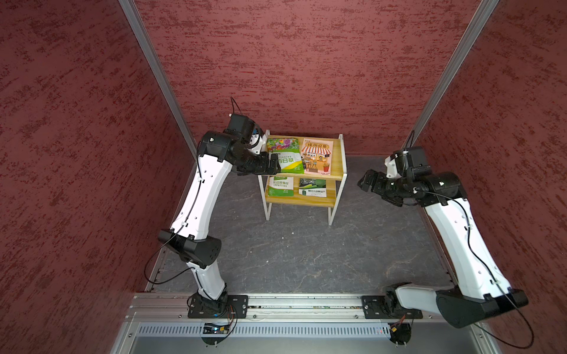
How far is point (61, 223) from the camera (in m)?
0.524
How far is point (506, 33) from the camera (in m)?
0.673
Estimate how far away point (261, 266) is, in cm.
84.8
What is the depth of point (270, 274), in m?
0.830
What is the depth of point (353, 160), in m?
1.231
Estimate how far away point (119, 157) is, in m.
0.706
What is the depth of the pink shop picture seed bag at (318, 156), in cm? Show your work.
Endpoints: (303, 156), (332, 157)
Actual span: about 10.2 cm
Apparent span = sqrt((332 - 303)^2 + (157 - 156)^2) = 29 px
Focal length: about 210 px
Distance = focal length * actual span / apparent span = 210 * 10.2 / 29 = 73.9 cm
